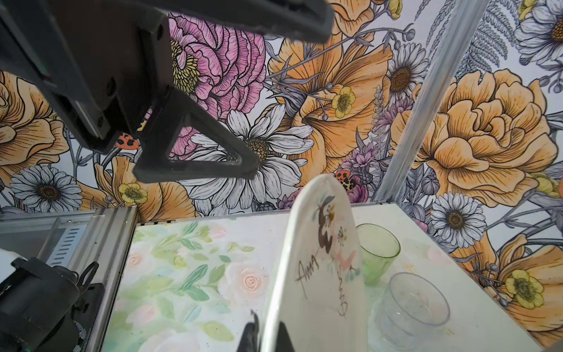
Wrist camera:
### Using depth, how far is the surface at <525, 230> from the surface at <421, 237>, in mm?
around 182 millimetres

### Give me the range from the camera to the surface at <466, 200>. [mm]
around 570 millimetres

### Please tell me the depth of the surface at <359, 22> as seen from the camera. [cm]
around 51.8 centimetres

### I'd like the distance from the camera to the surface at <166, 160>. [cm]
around 15.1 centimetres

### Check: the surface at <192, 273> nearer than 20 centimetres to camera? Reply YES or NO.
NO

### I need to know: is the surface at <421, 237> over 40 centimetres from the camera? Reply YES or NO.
YES

